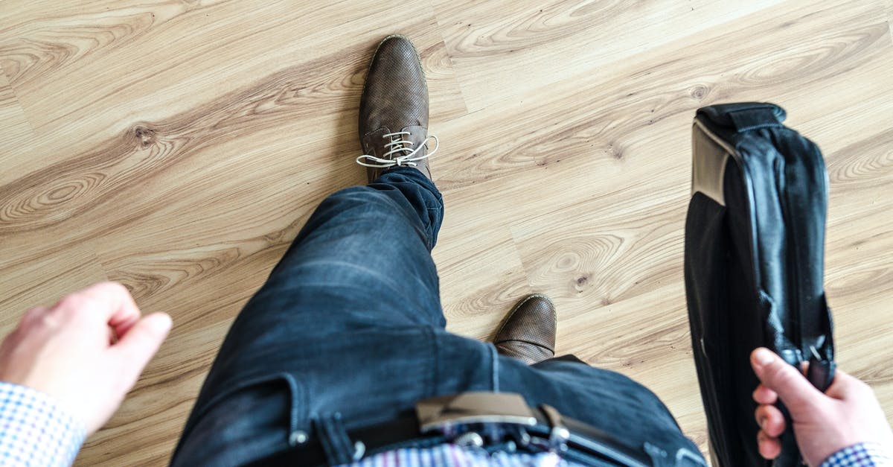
**Question:** How much length does the silver belt buckle @ (472, 410) have? Don't use digits.
**Answer:** eight centimetres

**Question:** From the camera, how far is the white shoelace @ (397, 148)? Don't use digits.
**Answer:** one hundred seven centimetres

**Question:** how wide is the black leather belt @ (474, 431), more than 5.8 centimetres? True or false?
**Answer:** false

**Question:** Planning a pinch grasp on the brown leather shoe @ (394, 110): how wide is it? Don't use digits.
**Answer:** nine centimetres

**Question:** Need the farther of the black leather belt @ (474, 431) and the brown leather shoe @ (394, 110) from the camera.
**Answer:** the brown leather shoe

**Question:** Tell me the distance from the camera to the silver belt buckle @ (472, 410). Don't use digits.
**Answer:** fifty-six centimetres

